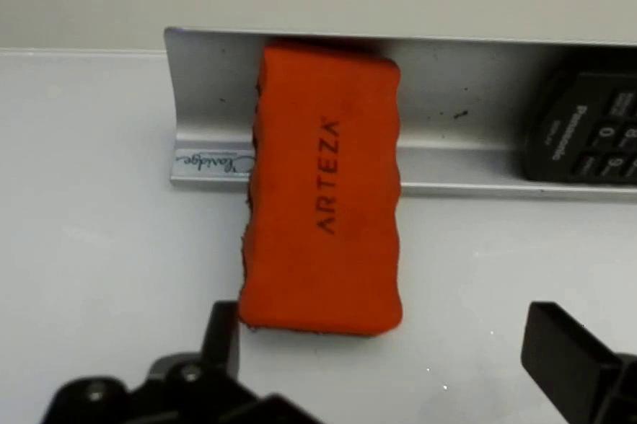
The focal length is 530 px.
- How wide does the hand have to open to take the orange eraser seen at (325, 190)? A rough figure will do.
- about 53 millimeters
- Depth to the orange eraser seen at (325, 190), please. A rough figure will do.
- about 188 millimeters
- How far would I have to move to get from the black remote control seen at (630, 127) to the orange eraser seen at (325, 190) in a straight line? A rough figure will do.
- about 129 millimeters
